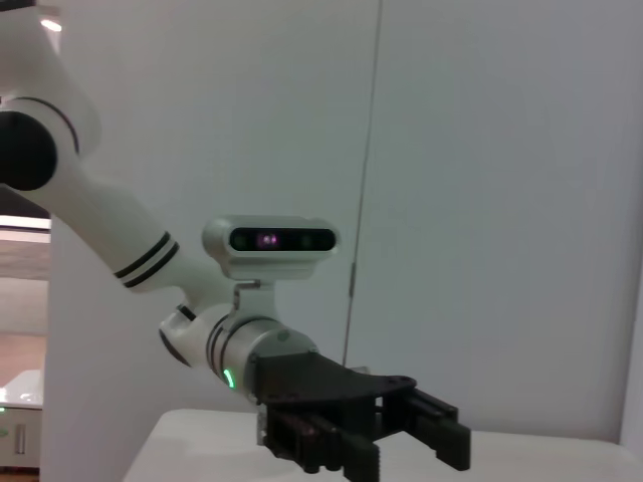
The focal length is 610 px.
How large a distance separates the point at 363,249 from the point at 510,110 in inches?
9.98

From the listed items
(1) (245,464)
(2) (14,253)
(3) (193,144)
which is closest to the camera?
(1) (245,464)

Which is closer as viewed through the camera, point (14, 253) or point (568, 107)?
point (568, 107)

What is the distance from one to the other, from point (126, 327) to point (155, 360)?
57 millimetres

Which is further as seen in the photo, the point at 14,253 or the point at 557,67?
the point at 14,253

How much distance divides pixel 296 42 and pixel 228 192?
0.20 meters

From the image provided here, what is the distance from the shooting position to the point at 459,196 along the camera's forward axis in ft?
2.56

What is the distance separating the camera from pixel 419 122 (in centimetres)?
76.2

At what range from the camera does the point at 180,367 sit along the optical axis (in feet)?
2.61

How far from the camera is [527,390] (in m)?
0.82

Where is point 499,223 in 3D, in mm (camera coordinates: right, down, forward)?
(222, -25, 788)

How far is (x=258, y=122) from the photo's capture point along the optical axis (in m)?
0.75

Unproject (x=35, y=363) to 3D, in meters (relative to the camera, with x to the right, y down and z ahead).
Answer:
(-1.472, 0.607, 3.091)

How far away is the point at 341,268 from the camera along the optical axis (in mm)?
789

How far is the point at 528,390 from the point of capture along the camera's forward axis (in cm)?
82.2

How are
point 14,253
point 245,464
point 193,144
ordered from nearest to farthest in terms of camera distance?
1. point 245,464
2. point 193,144
3. point 14,253

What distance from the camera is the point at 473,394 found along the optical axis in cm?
81.9

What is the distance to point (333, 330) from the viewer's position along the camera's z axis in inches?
31.48

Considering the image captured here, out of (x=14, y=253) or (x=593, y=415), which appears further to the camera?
(x=14, y=253)

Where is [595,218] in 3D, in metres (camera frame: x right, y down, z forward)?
(0.345, -0.031, 0.793)

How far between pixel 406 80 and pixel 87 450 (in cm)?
62.9

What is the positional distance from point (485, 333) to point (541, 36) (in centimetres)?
38.2

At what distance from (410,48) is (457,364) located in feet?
1.35
